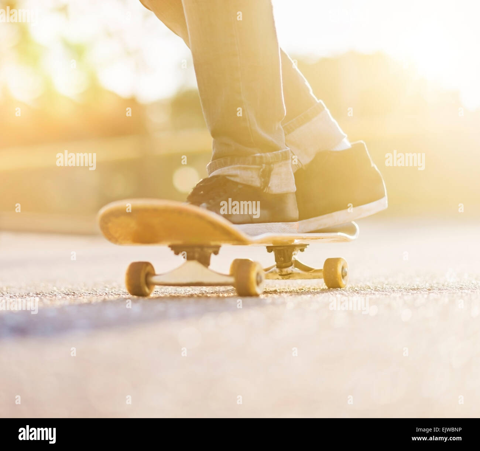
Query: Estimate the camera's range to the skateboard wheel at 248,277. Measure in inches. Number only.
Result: 53.6
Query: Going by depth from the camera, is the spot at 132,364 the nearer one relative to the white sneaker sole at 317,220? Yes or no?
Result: yes
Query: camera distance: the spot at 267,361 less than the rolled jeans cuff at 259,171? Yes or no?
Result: yes
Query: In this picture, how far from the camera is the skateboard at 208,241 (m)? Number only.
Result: 1.375
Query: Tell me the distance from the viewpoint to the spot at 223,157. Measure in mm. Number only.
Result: 1467
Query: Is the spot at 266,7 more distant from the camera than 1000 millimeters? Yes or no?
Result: yes
